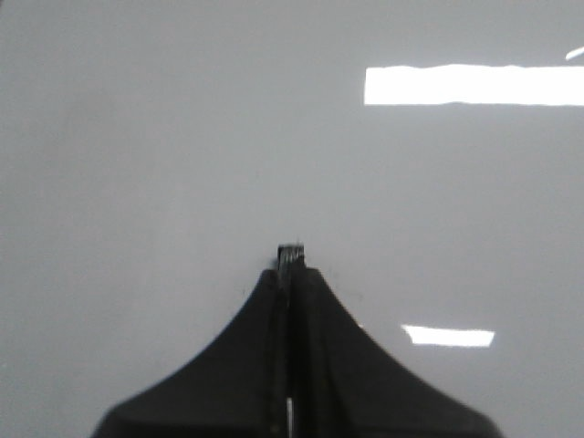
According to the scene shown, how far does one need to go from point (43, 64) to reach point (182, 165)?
0.187 m

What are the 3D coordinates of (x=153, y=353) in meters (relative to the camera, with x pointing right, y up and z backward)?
(-0.112, -0.125, -0.363)

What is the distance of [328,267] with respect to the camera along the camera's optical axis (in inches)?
15.14

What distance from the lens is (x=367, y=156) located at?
417mm

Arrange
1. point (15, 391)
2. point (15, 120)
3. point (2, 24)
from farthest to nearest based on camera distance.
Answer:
point (2, 24) → point (15, 120) → point (15, 391)

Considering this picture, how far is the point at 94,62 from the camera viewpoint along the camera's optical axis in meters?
0.457

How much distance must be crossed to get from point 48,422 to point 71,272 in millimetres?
116

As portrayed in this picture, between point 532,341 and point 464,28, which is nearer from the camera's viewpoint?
point 532,341

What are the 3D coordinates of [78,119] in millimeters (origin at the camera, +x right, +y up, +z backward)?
(-208, 76, -437)

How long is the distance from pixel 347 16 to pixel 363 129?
0.126 meters

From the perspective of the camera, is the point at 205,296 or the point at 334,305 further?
the point at 205,296

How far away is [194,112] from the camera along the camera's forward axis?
0.436m

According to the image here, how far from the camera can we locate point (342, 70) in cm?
44.4

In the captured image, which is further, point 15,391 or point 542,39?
point 542,39

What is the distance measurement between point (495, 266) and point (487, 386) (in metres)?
0.096

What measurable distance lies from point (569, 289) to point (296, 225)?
23.4 centimetres

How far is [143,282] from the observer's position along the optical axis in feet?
1.259

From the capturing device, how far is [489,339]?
0.362 metres

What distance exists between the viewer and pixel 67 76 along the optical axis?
453mm

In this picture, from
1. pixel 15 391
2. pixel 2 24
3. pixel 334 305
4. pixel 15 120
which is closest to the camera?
pixel 334 305

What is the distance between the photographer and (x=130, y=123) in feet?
1.424

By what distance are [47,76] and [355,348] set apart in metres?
0.476

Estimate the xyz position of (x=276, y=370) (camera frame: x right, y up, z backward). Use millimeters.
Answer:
(-3, -29, -76)
